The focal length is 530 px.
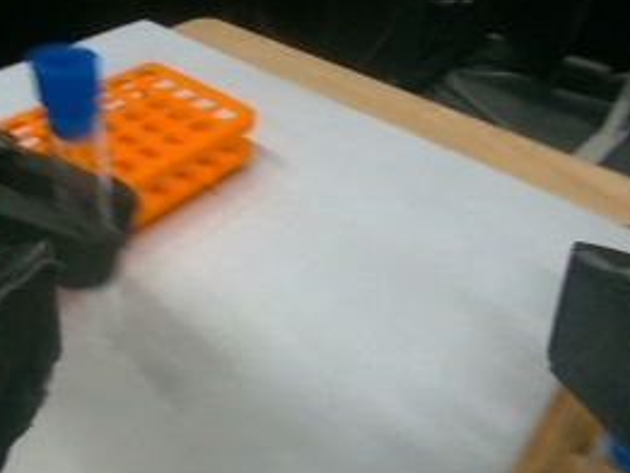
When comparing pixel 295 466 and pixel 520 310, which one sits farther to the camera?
pixel 520 310

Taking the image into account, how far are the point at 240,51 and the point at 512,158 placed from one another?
0.32m

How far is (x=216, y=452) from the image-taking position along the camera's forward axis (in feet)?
0.78

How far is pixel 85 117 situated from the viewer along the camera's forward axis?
0.12 metres

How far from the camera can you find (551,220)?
0.38 meters

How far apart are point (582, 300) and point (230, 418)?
7.85 inches

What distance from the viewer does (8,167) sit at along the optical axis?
155 millimetres

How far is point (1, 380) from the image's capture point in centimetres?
6.6

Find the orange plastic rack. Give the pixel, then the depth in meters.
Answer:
(160, 136), 0.340 meters

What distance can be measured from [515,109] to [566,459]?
67.27 inches

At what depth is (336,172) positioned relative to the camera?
0.41m

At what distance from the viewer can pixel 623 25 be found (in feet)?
6.15

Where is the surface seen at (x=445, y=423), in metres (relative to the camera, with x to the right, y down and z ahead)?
(0.062, 0.090, 0.261)

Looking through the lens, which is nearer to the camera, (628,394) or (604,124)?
(628,394)

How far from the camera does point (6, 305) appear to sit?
66 mm

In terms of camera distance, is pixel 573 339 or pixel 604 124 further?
pixel 604 124

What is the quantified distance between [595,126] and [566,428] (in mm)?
1713

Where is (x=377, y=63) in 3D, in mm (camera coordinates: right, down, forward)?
(182, -518, 1602)
